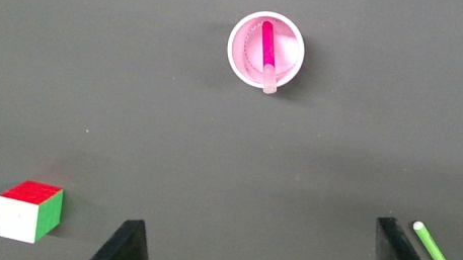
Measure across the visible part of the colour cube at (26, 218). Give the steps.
True size ≈ 8.7 cm
Edge pixels: (22, 241), (34, 181)
Apparent size = √((34 − 22)² + (241 − 181)²) = 61 px
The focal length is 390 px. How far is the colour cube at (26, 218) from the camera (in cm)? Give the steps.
Distance from the camera = focal length × true size / apparent size = 390 × 8.7 / 61 = 55.6 cm
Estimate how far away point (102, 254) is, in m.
0.123
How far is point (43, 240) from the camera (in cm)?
61.5
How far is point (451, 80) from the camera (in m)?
0.548
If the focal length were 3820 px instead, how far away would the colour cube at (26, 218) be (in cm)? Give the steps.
Distance from the camera = focal length × true size / apparent size = 3820 × 8.7 / 61 = 544.8 cm
